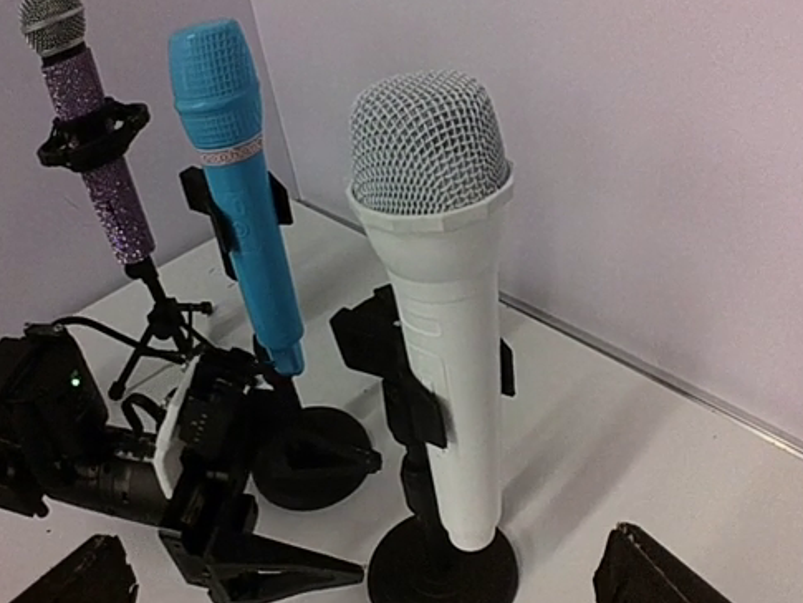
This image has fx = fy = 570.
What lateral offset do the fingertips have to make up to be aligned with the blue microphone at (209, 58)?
71 millimeters left
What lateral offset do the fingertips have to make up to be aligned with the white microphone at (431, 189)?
19 millimeters right
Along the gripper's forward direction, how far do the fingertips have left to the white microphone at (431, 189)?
about 83 millimeters
